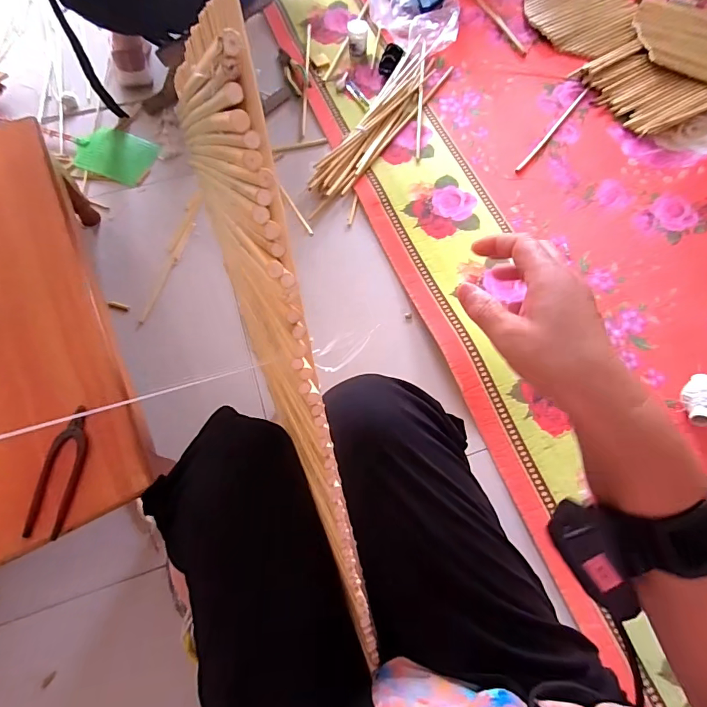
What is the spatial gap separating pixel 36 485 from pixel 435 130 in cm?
104.1

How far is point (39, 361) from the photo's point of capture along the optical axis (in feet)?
2.000

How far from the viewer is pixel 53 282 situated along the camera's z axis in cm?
64.4

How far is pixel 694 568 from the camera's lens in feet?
0.786

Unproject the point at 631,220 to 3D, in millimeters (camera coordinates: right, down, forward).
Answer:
(639, -308, 930)

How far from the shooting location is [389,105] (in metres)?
1.034

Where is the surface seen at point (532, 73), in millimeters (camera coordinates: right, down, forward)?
(482, -750, 1079)

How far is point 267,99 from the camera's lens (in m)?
1.017

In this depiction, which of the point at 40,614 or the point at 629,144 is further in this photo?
the point at 629,144

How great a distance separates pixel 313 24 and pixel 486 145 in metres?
0.628

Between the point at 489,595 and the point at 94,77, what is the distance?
48.13 inches

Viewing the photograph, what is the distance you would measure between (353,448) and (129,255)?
87.9 cm

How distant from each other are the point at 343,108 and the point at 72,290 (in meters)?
0.786

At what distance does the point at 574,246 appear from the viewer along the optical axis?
90.6 cm

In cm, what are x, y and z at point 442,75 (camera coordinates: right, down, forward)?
(23.6, -73.2, 107.2)

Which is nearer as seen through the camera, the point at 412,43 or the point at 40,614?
the point at 40,614

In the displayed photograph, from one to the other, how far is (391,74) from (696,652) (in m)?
1.215

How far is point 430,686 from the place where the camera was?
1.170 feet

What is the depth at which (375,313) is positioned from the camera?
0.886m

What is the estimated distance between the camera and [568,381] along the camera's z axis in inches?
9.39

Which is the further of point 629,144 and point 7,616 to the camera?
point 629,144

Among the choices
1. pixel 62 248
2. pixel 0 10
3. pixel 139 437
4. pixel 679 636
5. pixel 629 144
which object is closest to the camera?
pixel 679 636

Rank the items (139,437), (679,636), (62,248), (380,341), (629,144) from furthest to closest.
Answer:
(629,144)
(380,341)
(62,248)
(139,437)
(679,636)
